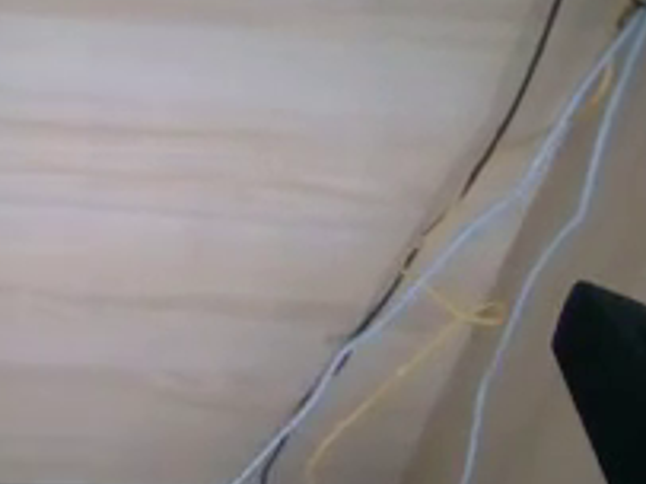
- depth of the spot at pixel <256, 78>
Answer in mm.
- 913mm
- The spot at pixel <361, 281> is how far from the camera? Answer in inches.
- 42.6in
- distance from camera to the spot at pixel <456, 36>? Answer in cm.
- 92.6cm
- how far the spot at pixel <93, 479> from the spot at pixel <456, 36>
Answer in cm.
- 63.6cm
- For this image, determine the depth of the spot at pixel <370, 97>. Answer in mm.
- 946mm
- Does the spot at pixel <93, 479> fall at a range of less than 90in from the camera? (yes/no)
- Yes
